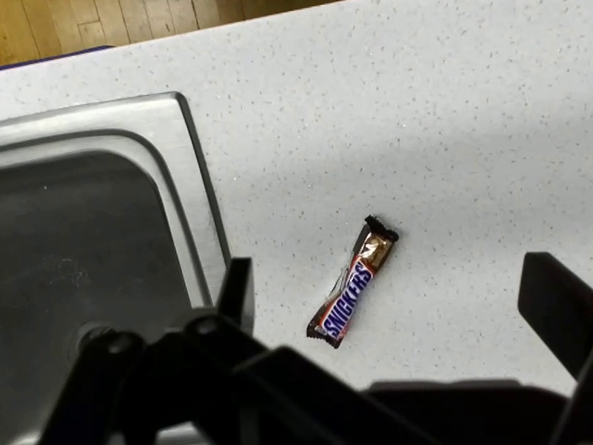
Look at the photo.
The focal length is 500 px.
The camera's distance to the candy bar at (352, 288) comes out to 17.3 inches.
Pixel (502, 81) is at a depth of 15.8 inches.
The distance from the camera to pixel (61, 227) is 23.5 inches.
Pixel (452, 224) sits 17.5 inches from the camera.
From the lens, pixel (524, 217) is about 17.3 inches away.
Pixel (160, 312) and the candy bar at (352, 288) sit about 11.9 inches from each other.
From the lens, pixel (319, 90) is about 16.1 inches away.
